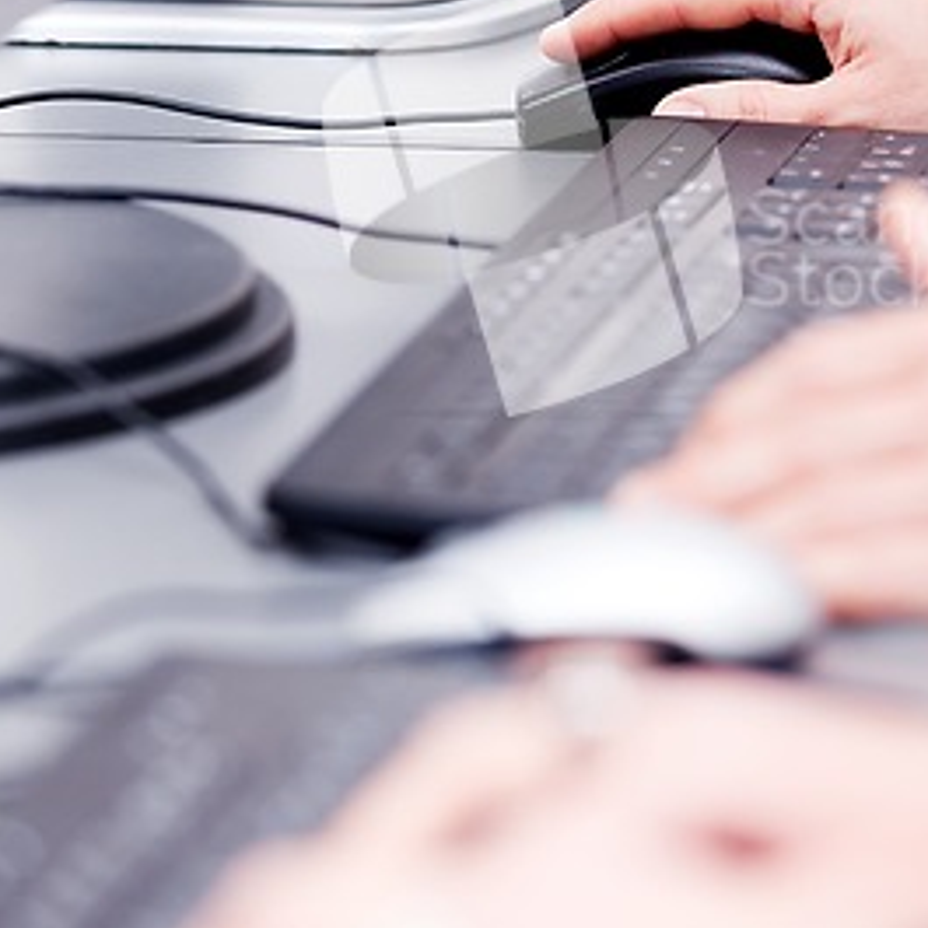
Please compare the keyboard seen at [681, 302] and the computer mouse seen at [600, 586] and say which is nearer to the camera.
computer mouse
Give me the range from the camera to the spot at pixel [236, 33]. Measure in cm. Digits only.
159
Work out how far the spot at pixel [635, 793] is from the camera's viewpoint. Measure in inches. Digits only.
38
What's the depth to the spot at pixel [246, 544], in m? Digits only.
1.15
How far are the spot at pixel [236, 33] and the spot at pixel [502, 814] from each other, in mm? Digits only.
662
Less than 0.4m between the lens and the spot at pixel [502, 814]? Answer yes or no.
No.
